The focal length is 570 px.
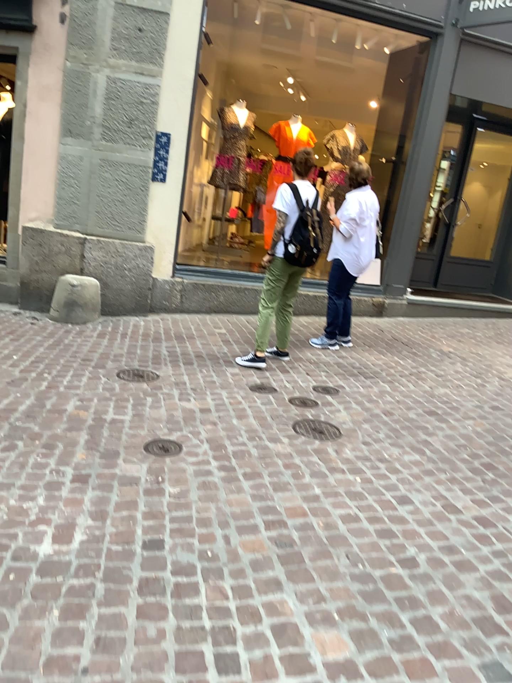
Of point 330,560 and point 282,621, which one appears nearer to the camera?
point 282,621

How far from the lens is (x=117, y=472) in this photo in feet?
8.67

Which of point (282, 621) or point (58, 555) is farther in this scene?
point (58, 555)

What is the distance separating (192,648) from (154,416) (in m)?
1.79

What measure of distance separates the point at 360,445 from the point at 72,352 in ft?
7.78

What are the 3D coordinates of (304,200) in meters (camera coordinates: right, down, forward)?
(0.36, -0.98, 4.17)

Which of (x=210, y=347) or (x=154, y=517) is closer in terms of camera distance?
(x=154, y=517)

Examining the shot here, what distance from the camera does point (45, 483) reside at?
2.49 meters

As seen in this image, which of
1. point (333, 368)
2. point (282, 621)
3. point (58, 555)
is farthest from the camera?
point (333, 368)

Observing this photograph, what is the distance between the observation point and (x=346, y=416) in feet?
11.9

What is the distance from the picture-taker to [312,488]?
8.73 ft

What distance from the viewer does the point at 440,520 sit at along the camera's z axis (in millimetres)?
2488

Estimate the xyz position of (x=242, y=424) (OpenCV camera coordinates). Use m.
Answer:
(-0.07, 0.53, 3.35)

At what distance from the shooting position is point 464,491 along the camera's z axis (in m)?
2.77

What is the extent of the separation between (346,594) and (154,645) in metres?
0.68

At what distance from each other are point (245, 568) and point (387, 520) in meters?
0.73

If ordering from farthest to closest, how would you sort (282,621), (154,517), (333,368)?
(333,368) > (154,517) > (282,621)

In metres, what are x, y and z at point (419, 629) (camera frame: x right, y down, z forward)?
(0.52, 0.95, 1.82)

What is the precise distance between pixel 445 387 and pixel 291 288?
1413mm

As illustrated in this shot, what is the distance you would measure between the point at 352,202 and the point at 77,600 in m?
3.81

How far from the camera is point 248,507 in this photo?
2447 millimetres

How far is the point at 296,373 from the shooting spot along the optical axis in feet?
14.4

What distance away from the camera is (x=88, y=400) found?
137 inches
